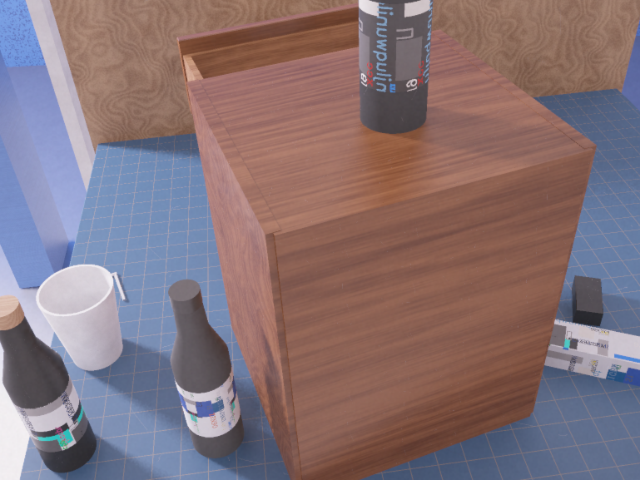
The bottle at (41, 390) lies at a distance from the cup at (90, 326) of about fifteen centimetres.
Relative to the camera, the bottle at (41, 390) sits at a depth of sixty-nine centimetres.
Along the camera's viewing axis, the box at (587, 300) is ninety centimetres out.
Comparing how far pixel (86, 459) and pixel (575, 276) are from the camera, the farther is pixel (575, 276).
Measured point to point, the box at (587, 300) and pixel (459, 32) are sixty centimetres apart.
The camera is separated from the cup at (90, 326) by eighty-three centimetres.
